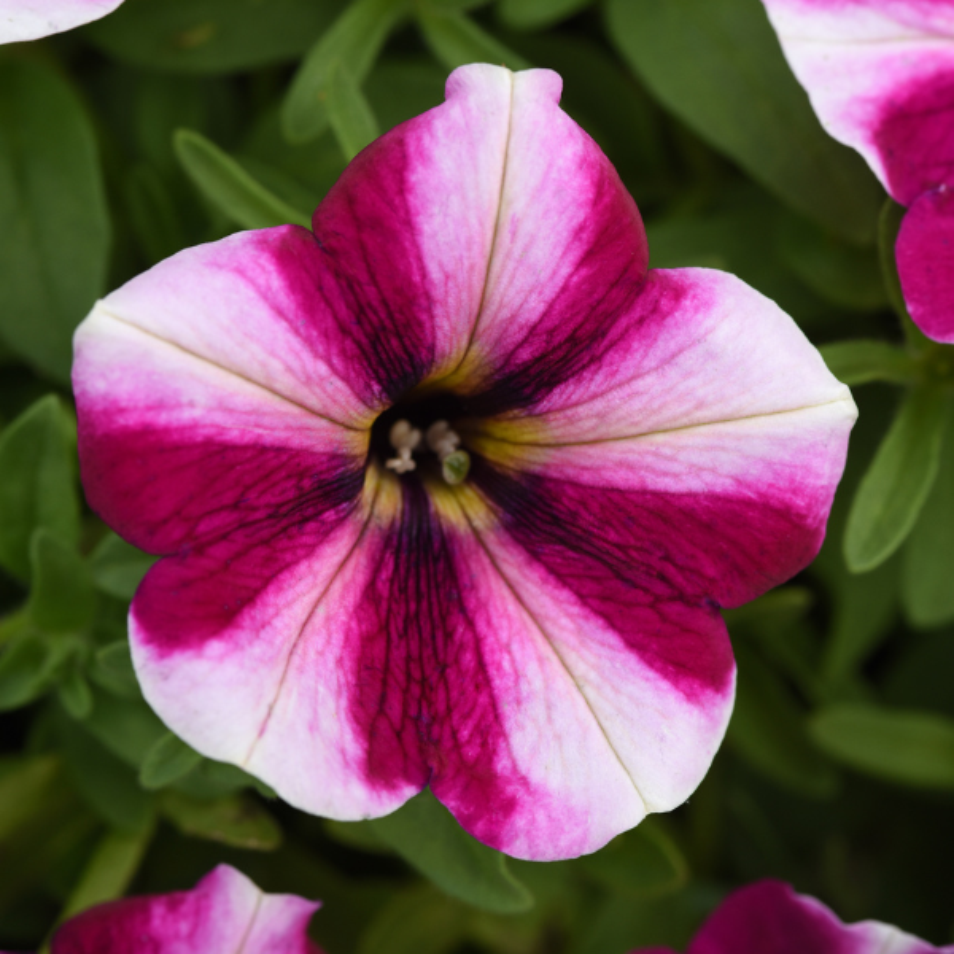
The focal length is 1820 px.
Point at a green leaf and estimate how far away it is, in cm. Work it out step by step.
Pixel: (895, 480)
Edges: (857, 571), (935, 388)
Span in the image = √((935 − 857)² + (571 − 388)²) = 199 px
True span ≈ 1.9 cm
Depth = focal length × true span ÷ span in the image = 1820 × 1.9 ÷ 199 = 17.4 cm
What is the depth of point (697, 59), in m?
0.19
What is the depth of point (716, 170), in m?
0.21
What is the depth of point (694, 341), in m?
0.14
